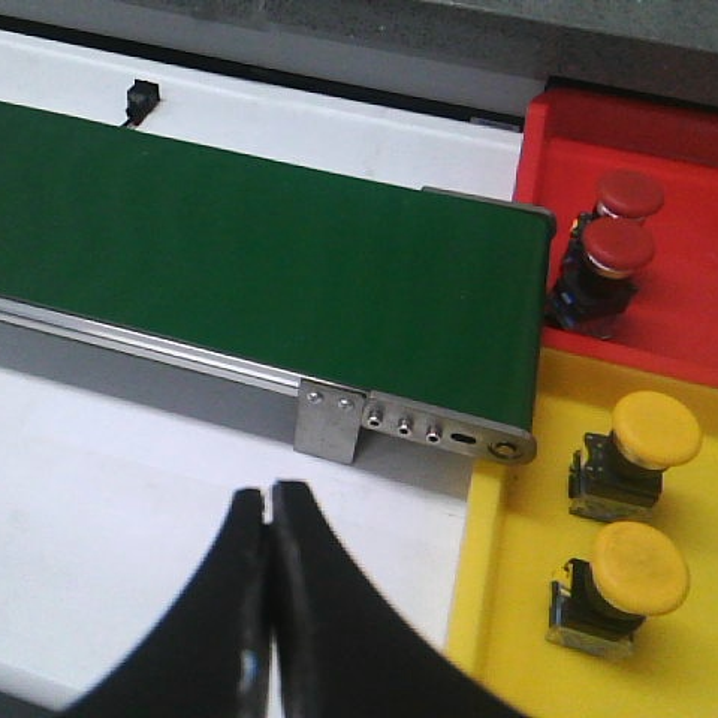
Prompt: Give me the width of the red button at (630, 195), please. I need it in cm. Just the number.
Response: 3.6

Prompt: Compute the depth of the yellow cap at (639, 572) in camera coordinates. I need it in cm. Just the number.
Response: 29.1

